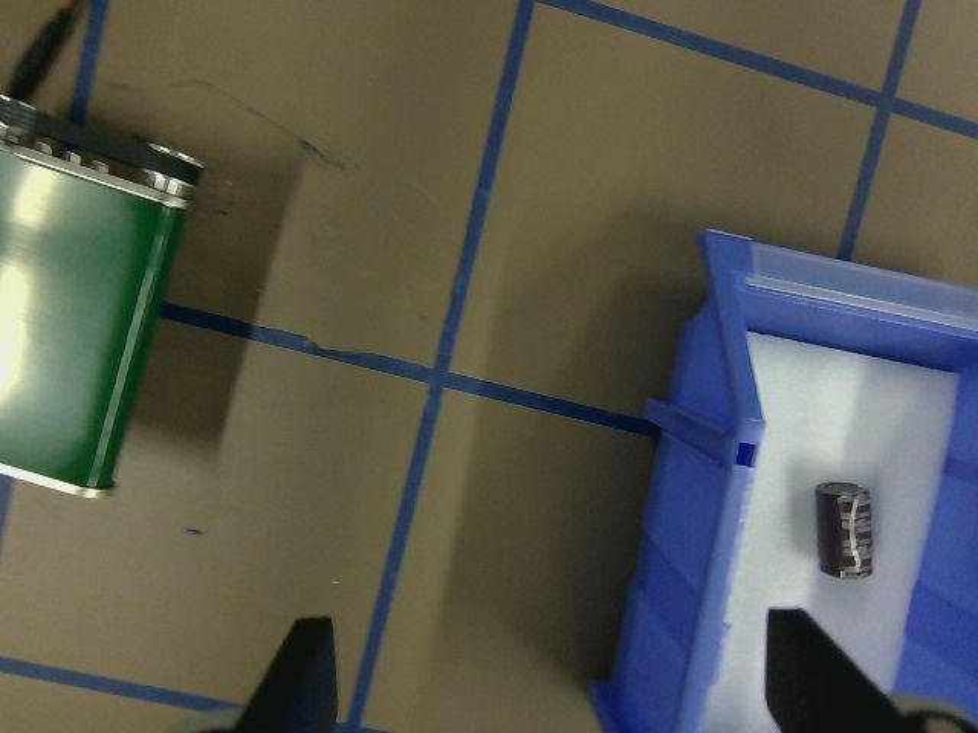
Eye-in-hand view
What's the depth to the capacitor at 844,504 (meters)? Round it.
about 0.43 meters
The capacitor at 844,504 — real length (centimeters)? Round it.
about 6 centimeters
